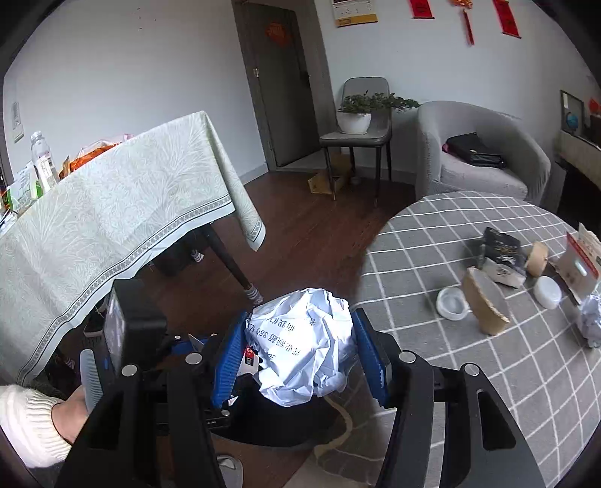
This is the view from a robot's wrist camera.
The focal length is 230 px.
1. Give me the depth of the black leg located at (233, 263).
77.8 cm
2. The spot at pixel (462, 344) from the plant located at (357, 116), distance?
135.9 cm
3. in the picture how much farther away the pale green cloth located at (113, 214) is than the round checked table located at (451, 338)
22.2 cm
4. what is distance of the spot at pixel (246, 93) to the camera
179.7 cm
